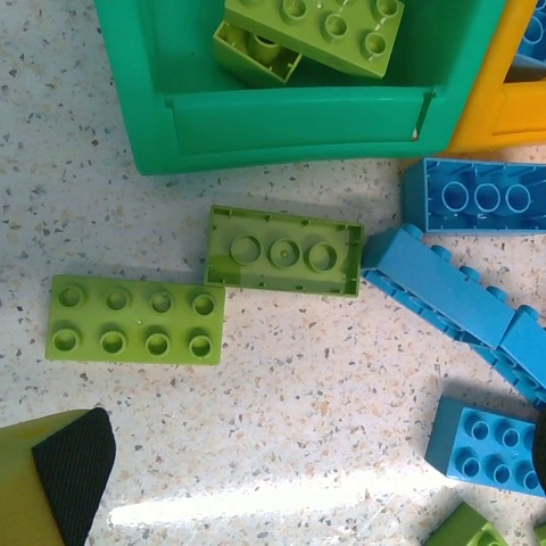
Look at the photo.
### Suppose the picture is mirrored top-to-bottom. Is the square lime green brick at pixel (104, 319) then to the left or right of the light blue brick at pixel (478, 446)?
A. left
B. right
A

### If a tool must reach the light blue brick at pixel (478, 446) from the side not facing the square lime green brick at pixel (104, 319), is that right or left, from the camera's view?
A. right
B. left
A

